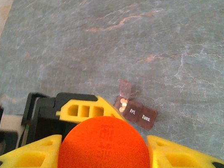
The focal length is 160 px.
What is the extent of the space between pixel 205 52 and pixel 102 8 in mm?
259

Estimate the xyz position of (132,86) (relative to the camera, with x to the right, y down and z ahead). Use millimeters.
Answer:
(43, 5, 348)

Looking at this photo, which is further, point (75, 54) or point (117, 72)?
point (75, 54)

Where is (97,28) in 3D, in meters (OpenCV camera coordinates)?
(-0.037, -0.137, 0.404)

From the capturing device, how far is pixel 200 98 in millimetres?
295

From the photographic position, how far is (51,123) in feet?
0.54

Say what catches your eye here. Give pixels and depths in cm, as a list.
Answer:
- table [146,34]: 35.2 cm
- dark reddish-brown pill box [136,112]: 31.4 cm

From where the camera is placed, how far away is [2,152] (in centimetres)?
10.5

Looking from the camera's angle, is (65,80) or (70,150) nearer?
(70,150)

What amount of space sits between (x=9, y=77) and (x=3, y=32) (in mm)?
181

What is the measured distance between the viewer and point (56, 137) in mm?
86

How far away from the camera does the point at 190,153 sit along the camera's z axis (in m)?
0.07

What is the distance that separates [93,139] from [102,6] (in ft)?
1.30

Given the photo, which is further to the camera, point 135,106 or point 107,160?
point 135,106

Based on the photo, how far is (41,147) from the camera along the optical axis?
0.07 meters

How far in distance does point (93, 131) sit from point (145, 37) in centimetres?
30.8

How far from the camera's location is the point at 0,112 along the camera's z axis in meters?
0.12

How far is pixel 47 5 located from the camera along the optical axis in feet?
1.61
